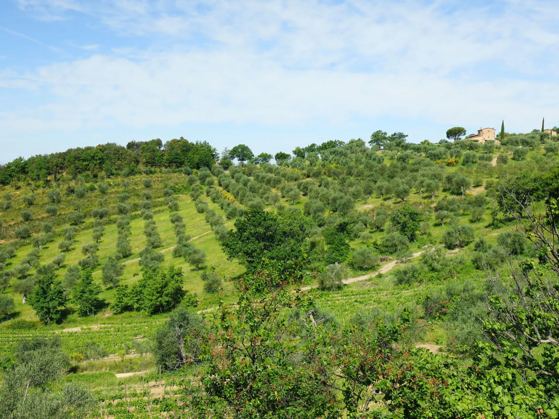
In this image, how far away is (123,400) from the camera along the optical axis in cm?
2559

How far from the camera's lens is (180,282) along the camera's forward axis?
167ft

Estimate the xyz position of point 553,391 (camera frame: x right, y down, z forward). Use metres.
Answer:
(6.42, 4.27, 7.99)

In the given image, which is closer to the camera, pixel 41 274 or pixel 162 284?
pixel 162 284

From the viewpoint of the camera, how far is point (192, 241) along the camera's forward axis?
2997 inches

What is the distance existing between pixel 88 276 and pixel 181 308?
87.2 ft

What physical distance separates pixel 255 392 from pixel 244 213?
4984cm

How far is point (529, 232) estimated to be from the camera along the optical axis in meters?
8.88

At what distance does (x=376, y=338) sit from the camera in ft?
34.3

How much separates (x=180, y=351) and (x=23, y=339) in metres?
18.9

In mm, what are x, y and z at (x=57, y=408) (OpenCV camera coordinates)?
(-11562, 10391, 17797)

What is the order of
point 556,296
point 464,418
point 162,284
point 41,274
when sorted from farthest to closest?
point 41,274, point 162,284, point 556,296, point 464,418

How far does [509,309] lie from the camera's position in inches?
372

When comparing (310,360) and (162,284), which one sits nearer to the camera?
(310,360)

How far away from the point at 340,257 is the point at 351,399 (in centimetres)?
5006

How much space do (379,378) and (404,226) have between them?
2336 inches

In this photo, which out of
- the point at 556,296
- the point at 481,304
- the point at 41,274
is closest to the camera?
the point at 556,296

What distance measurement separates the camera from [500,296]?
960 centimetres

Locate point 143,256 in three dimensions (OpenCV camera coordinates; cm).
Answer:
(-2693, 938, 6756)

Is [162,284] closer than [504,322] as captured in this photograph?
No

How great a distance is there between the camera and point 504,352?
333 inches

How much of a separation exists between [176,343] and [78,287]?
29.5m

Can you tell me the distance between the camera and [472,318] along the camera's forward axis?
27.2m
